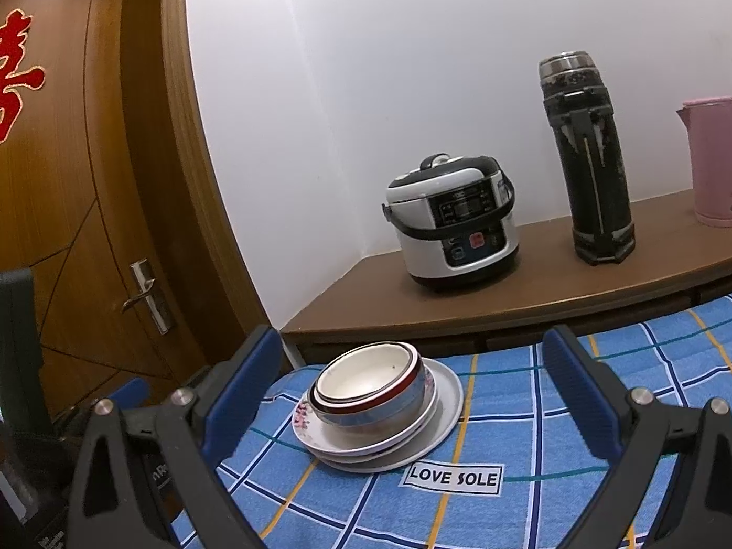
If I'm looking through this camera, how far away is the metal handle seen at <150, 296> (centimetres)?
Roughly 48.8 cm.
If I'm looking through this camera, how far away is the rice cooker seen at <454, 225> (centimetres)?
Roughly 47.6 cm.
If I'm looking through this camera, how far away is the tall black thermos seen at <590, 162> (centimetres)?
Roughly 38.9 cm.
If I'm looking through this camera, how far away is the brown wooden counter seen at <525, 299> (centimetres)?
Roughly 43.4 cm.
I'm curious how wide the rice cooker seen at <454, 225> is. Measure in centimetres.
Roughly 21.1 cm.
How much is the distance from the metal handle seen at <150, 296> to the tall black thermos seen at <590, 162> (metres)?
Roughly 0.814 m.
